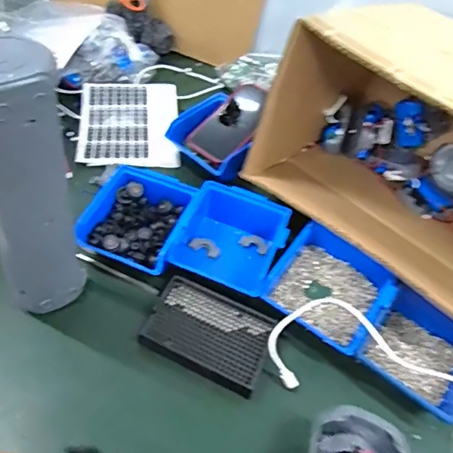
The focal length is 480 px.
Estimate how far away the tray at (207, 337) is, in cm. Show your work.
Opposite edges: (155, 306), (264, 361)
Actual size ≈ 14.0 cm
Size in the image = sqrt((264 - 155)^2 + (361 - 306)^2) = 122 px
Depth = focal length * actual size / size in the image = 480 * 14.0 / 122 = 55.1 cm
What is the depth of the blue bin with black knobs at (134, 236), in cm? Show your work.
Opposite edges: (153, 171), (115, 261)
Actual size ≈ 12.8 cm
Size in the image = sqrt((153 - 115)^2 + (261 - 171)^2) = 98 px
Depth = focal length * actual size / size in the image = 480 * 12.8 / 98 = 62.7 cm
